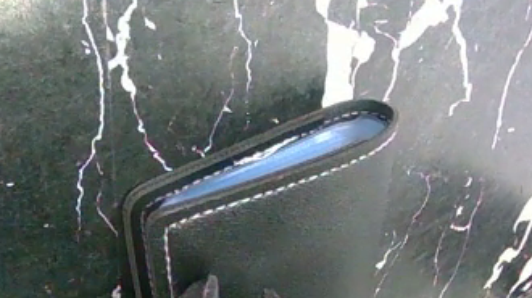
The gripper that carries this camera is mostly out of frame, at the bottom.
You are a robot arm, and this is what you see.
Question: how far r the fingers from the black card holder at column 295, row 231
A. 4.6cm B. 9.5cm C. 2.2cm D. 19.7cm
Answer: C

